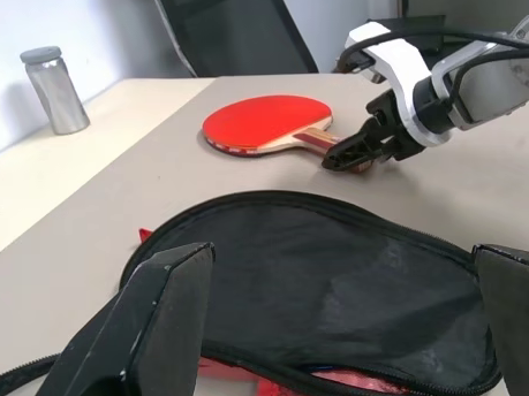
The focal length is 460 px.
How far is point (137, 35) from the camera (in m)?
0.839
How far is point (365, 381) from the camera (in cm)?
24.2
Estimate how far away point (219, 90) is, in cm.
72.5
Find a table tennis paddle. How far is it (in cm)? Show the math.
Position in the image: (270, 124)
Opposite edges: (203, 126), (329, 126)
Size in pixels = 329 - 203 = 126 px
True size ≈ 16.1 cm
Distance = focal length * true size / size in pixels = 460 * 16.1 / 126 = 58.8 cm
